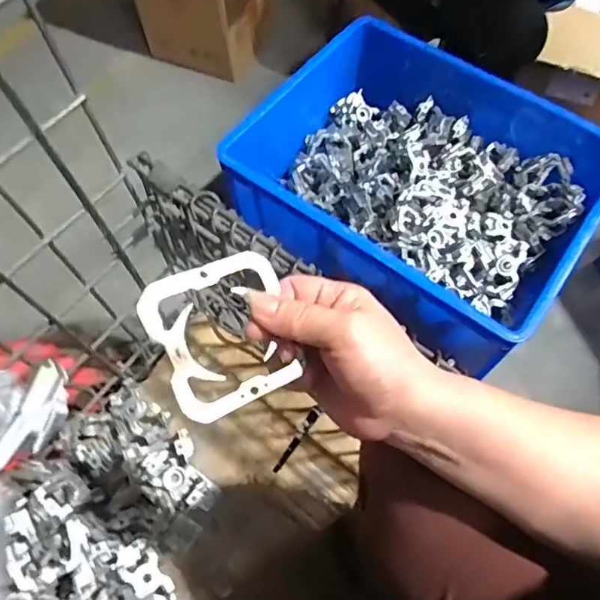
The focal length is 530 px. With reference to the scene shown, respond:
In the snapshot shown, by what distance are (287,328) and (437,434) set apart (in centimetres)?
10.0

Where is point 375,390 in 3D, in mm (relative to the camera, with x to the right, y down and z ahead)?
(39, 47, 272)

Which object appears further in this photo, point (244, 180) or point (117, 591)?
point (244, 180)

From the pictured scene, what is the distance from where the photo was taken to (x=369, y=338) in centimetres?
27.9

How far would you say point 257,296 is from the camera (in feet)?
0.943

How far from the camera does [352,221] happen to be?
0.849 metres

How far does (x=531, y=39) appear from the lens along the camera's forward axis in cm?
94.1

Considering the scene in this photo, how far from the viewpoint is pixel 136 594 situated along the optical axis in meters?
0.638

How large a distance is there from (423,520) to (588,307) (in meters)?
0.738

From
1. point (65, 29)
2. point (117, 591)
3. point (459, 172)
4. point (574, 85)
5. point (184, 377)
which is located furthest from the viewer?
point (65, 29)

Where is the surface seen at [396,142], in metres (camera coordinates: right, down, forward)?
(0.179, -0.293, 0.956)

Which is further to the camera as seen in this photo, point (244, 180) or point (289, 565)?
point (244, 180)

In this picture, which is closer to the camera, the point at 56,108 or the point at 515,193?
the point at 515,193

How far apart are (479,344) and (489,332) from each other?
0.192 feet

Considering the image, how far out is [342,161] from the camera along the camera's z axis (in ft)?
3.094

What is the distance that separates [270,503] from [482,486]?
0.488m

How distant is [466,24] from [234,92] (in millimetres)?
542

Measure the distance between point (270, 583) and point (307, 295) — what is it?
0.549 metres

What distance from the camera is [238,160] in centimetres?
81.6

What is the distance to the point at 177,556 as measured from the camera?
2.312ft

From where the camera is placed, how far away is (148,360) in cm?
81.9

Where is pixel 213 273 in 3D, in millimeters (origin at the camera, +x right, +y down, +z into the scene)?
(-46, -14, 289)

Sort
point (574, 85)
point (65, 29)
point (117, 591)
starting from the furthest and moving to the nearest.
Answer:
point (65, 29) → point (574, 85) → point (117, 591)
